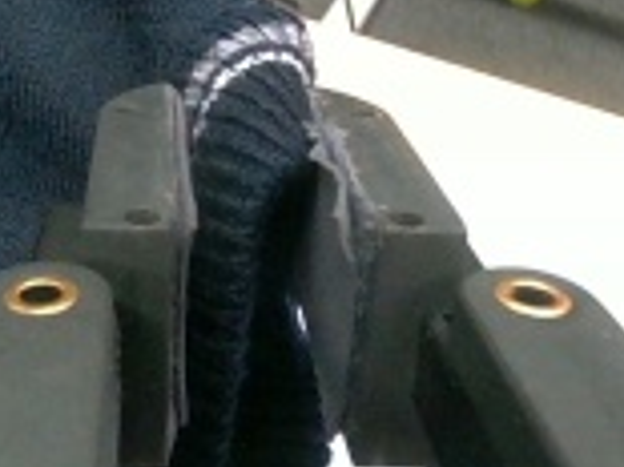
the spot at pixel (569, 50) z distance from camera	67.4 inches
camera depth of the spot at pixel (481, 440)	2.9 inches
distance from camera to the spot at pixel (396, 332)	3.4 inches
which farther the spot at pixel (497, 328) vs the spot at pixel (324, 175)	the spot at pixel (324, 175)
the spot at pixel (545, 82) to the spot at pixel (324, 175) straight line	63.2 inches
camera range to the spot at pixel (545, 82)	64.1 inches
